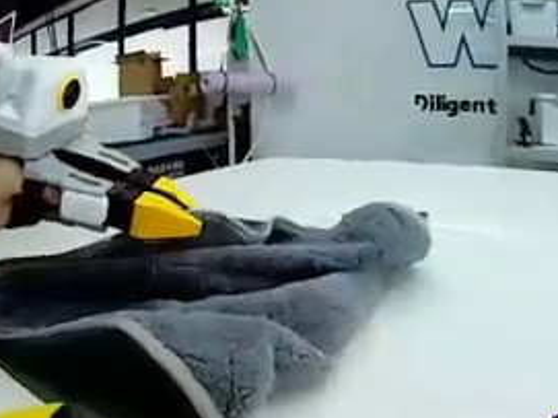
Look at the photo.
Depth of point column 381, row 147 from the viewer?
About 3.03 m
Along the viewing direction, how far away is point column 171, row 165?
About 2.52 m
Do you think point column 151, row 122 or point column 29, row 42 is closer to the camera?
Point column 151, row 122
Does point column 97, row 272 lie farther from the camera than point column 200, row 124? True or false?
False
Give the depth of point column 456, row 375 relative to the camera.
About 0.21 m
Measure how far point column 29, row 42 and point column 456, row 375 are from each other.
About 6.28 m
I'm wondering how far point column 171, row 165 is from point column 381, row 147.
About 1.48 m
